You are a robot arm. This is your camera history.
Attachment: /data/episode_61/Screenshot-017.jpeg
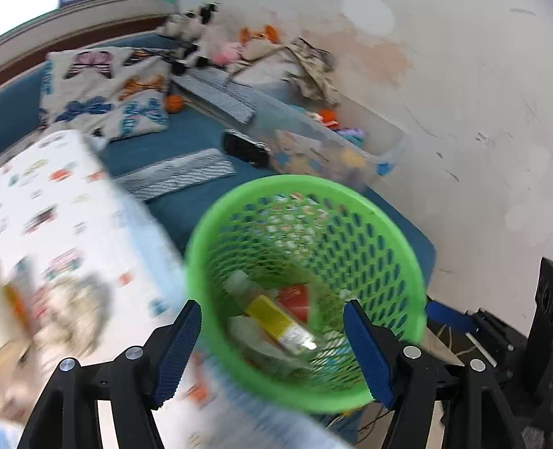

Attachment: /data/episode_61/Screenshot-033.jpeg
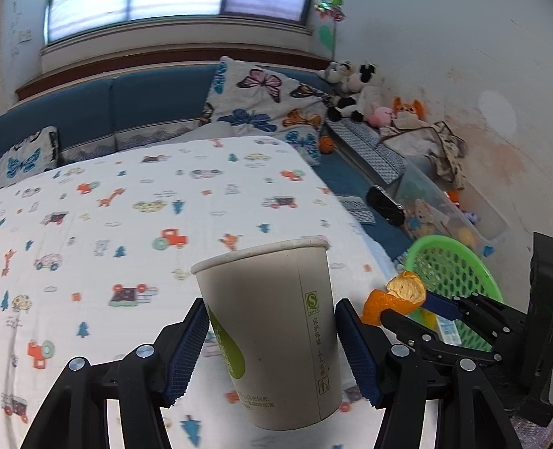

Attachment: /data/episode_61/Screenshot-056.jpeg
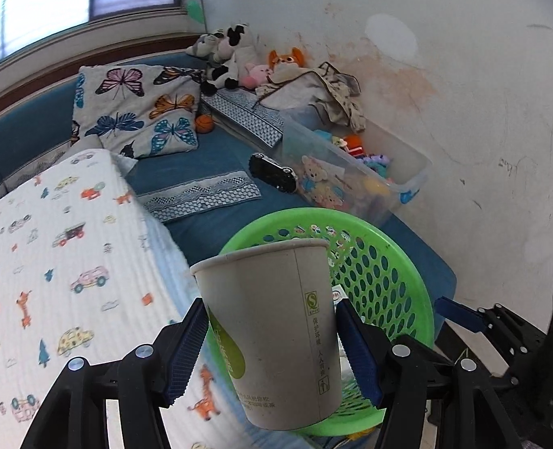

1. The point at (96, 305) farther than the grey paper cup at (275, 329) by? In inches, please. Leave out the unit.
4.4
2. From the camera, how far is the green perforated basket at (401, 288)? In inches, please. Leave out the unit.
12.0
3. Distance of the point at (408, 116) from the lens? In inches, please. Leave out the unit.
26.6
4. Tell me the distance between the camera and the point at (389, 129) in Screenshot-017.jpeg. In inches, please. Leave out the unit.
28.6
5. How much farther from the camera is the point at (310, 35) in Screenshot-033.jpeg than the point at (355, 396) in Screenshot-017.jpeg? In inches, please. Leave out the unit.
55.0
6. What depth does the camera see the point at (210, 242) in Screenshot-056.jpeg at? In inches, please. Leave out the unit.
25.5
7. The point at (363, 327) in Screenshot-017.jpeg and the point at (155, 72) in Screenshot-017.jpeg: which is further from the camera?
point at (155, 72) in Screenshot-017.jpeg
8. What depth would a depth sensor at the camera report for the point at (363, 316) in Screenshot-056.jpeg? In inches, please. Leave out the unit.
14.5
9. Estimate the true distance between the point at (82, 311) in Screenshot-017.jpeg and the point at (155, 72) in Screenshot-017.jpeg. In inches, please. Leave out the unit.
42.9
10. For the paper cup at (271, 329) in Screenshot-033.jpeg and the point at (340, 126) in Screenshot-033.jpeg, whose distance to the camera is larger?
point at (340, 126) in Screenshot-033.jpeg
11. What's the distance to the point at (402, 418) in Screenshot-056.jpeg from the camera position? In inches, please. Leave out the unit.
1.6
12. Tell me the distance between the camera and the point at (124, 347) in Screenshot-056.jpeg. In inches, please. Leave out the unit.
7.0
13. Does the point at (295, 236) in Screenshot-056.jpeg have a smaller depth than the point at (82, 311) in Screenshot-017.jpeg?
No
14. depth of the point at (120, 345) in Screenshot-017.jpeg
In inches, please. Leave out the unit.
6.1
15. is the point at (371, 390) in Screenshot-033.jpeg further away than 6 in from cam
No
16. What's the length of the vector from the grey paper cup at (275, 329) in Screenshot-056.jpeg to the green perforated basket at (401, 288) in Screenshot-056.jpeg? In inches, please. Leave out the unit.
11.1
